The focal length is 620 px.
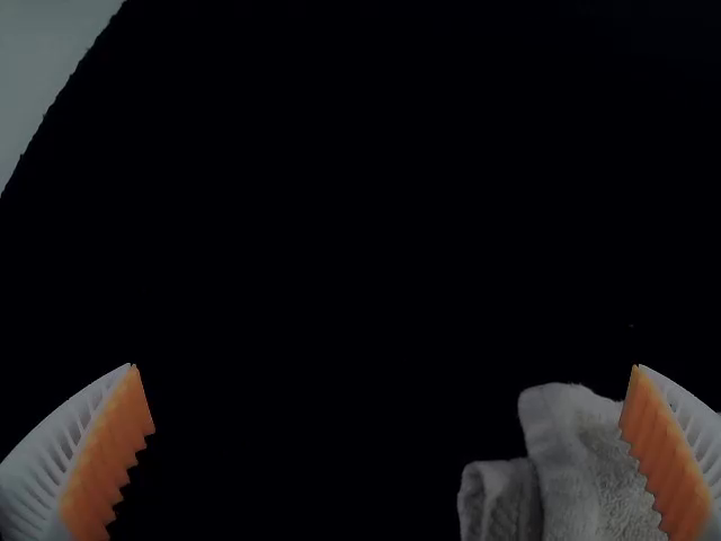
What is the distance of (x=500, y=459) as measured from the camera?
8.97 inches

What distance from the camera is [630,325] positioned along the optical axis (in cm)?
27.7

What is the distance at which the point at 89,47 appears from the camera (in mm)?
368

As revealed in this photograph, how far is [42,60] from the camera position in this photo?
0.36 meters

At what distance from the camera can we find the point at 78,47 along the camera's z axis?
0.37m
